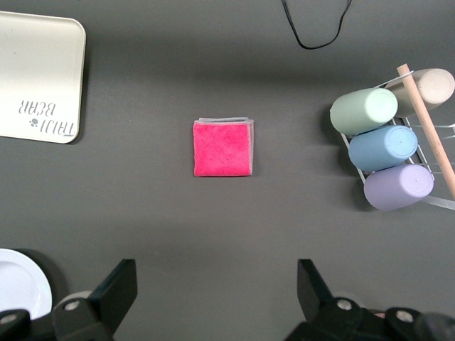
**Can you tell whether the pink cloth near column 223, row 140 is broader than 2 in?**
Yes

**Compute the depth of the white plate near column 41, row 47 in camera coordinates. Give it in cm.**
About 59.6 cm from the camera.

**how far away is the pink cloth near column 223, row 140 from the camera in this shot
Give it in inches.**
Looks like 22.5 in.

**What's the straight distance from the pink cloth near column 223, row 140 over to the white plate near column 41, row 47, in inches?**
Around 17.7 in.

